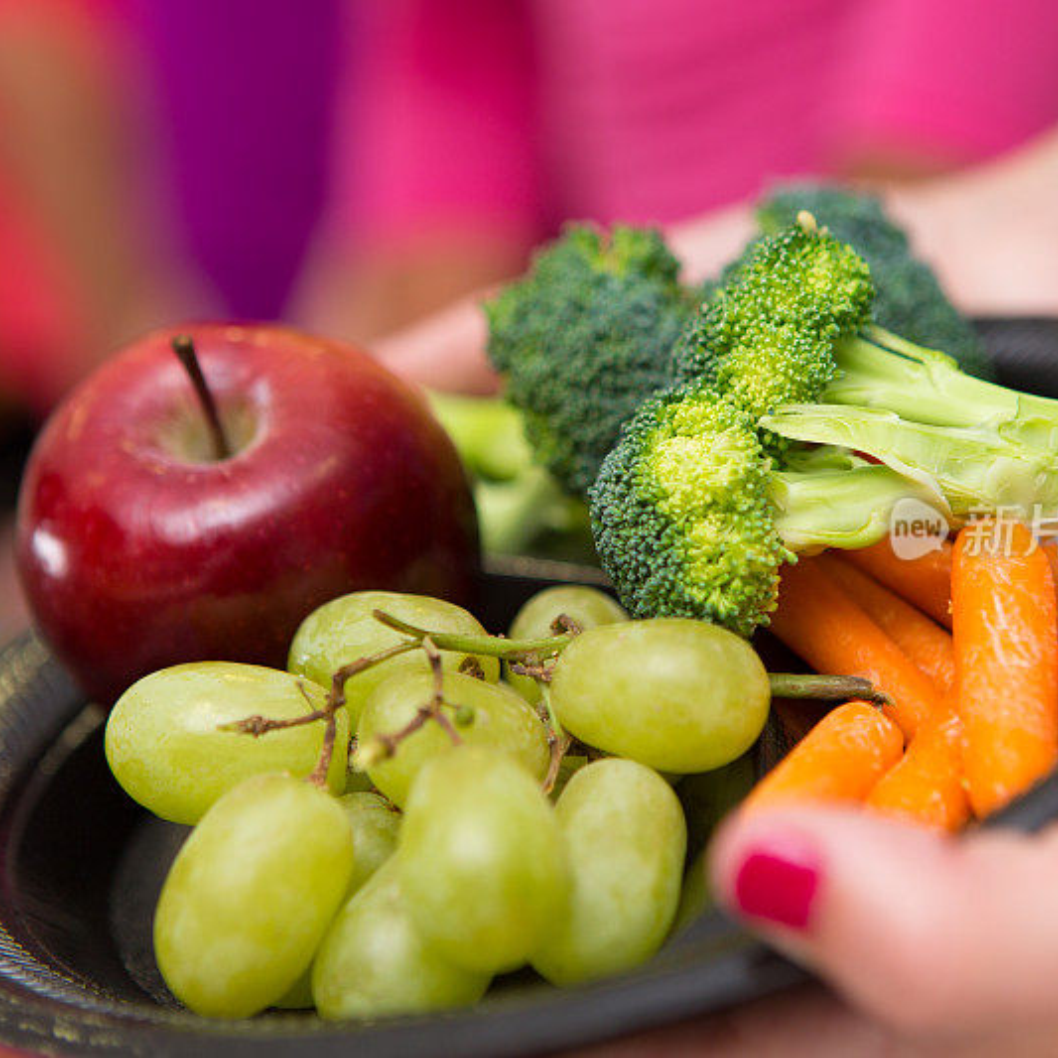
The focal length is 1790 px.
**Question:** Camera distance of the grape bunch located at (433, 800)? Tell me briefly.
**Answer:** Looks like 211 mm.

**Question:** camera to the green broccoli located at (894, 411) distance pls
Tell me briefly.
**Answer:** Maybe 266 mm.

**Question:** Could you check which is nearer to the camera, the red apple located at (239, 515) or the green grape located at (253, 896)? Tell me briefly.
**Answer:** the green grape

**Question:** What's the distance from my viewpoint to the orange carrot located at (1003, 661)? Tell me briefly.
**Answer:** The depth is 235 mm.

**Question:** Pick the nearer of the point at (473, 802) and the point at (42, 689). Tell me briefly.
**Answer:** The closer one is the point at (473, 802).

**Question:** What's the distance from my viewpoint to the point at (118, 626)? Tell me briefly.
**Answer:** It's about 286 mm away.

